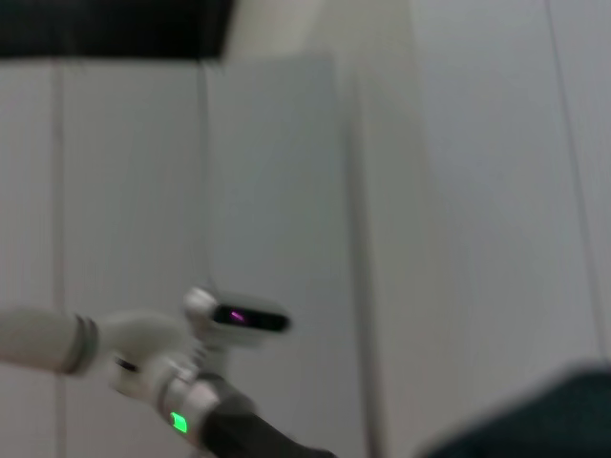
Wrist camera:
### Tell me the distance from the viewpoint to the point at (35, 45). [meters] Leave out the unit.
3.757

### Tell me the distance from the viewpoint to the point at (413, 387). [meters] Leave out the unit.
1.221

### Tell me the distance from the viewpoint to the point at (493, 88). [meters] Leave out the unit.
0.901

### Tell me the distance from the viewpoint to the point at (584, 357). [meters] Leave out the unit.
0.736

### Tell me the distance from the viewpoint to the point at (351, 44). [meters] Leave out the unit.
1.496

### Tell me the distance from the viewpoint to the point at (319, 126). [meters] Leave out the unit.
1.550

